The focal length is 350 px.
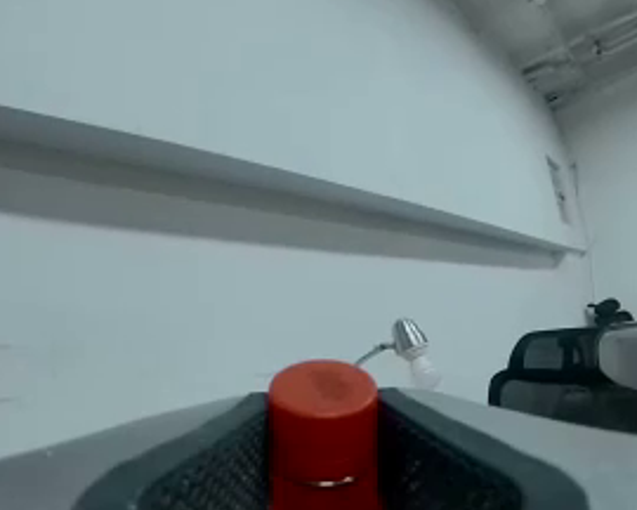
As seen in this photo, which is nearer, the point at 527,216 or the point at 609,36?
the point at 527,216

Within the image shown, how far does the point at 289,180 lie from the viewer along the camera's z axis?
941 mm

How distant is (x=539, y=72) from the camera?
276.2 cm

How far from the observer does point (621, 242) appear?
288.5cm

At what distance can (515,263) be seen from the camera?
211.8cm

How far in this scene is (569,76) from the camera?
288.8 centimetres

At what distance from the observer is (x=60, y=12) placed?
54.7 cm

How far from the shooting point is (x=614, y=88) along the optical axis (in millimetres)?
2891

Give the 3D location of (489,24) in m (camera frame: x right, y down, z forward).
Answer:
(1.363, -1.785, 2.308)

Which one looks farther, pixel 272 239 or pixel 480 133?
pixel 480 133

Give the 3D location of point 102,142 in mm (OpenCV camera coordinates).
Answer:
(-454, -228, 654)

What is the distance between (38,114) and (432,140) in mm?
1333

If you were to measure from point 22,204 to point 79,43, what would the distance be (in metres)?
0.355

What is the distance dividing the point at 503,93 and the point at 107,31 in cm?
250.7

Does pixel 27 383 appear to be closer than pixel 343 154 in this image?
Yes

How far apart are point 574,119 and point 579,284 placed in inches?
71.41

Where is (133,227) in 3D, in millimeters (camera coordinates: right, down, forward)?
(-426, -57, 763)

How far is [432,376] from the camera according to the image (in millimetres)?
592

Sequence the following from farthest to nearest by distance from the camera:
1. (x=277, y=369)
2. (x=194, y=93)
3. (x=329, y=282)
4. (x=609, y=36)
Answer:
1. (x=609, y=36)
2. (x=329, y=282)
3. (x=277, y=369)
4. (x=194, y=93)

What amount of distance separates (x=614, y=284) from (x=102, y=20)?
13.656 feet

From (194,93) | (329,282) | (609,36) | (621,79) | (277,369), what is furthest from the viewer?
(621,79)

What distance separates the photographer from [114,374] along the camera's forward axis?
693 millimetres

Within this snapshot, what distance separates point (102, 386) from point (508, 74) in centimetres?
319.8
